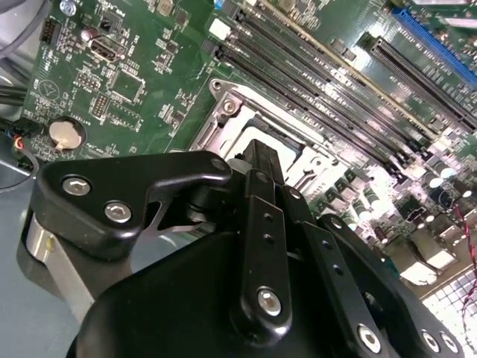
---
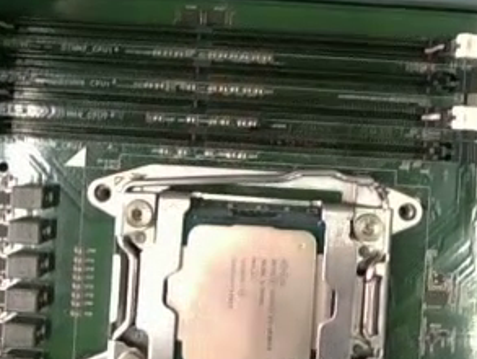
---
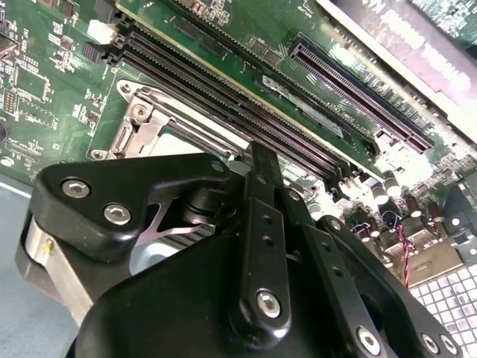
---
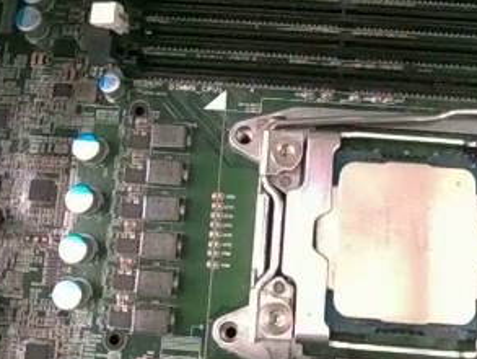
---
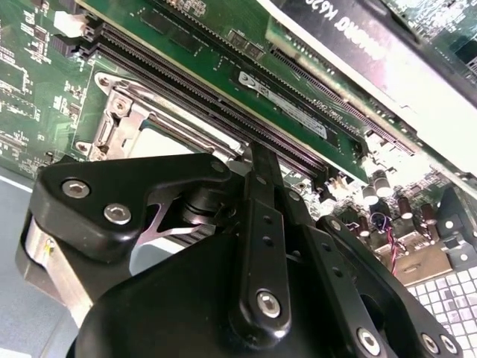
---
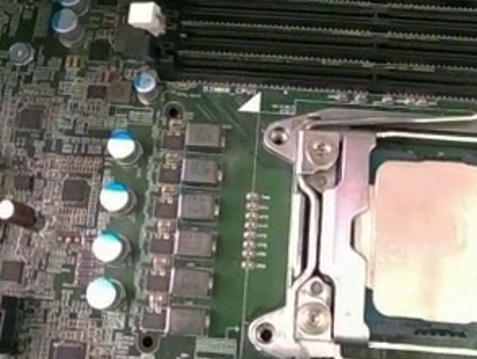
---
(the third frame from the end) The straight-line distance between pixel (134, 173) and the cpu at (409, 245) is 81 mm.
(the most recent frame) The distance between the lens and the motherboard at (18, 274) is 185 mm.
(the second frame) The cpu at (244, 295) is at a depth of 194 mm.
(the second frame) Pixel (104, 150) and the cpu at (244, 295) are 62 mm apart.
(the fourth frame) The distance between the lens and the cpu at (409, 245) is 177 mm.
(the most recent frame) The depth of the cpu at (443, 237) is 175 mm.
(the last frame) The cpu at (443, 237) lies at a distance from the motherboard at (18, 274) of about 118 mm.
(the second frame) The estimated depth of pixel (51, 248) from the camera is 204 mm.
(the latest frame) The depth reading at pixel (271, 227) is 185 mm.
